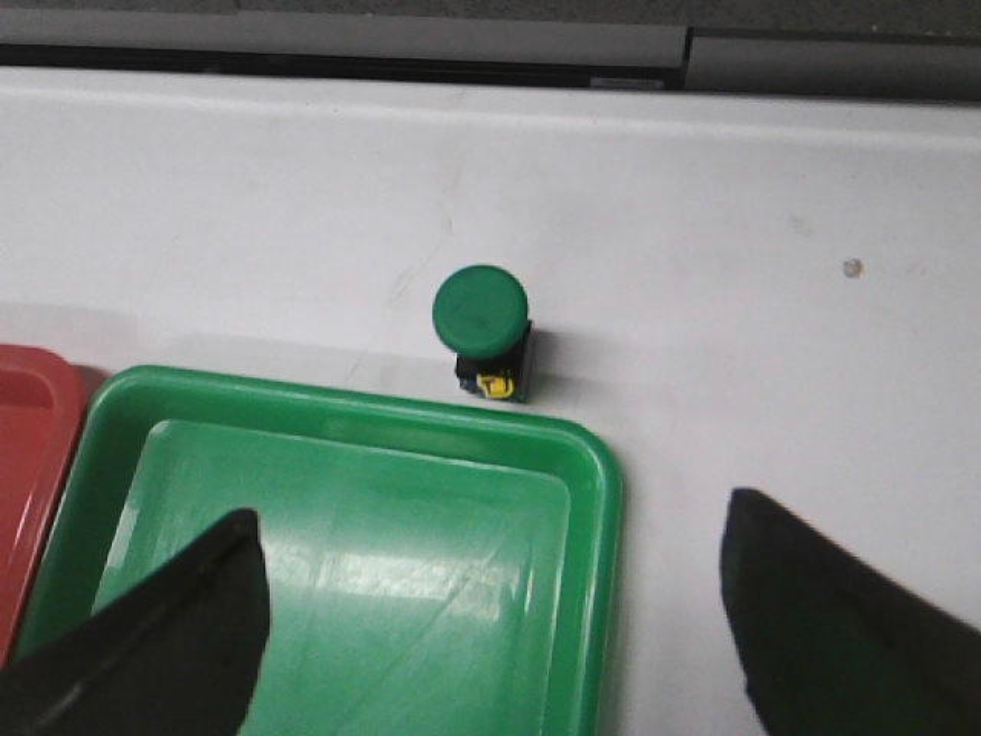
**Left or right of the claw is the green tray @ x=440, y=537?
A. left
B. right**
A.

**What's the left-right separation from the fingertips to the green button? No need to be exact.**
Left: 6 mm.

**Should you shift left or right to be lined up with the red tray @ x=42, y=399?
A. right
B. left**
B.

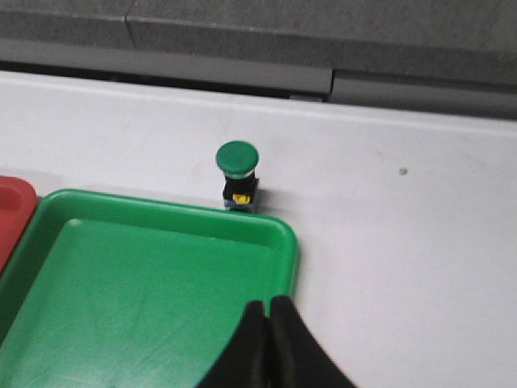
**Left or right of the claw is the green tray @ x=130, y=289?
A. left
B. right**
A.

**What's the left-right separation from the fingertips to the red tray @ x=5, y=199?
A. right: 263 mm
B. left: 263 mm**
B.

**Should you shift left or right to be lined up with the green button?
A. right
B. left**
B.

